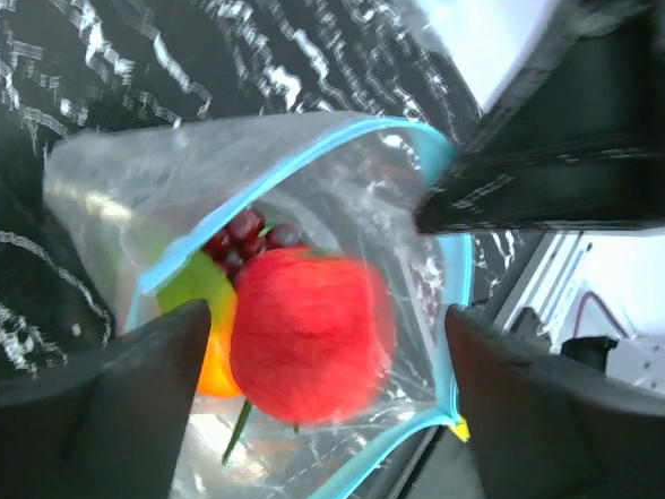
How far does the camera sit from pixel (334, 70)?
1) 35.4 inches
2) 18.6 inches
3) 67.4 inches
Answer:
2
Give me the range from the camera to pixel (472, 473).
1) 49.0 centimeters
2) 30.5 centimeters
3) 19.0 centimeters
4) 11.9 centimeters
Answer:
1
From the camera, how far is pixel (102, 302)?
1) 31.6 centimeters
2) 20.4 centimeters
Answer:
1
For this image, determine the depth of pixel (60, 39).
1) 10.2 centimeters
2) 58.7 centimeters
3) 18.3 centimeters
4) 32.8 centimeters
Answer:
4
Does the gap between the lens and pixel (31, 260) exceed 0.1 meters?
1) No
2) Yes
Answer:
2
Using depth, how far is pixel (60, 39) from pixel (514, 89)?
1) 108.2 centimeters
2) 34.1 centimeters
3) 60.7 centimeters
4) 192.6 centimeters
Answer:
2
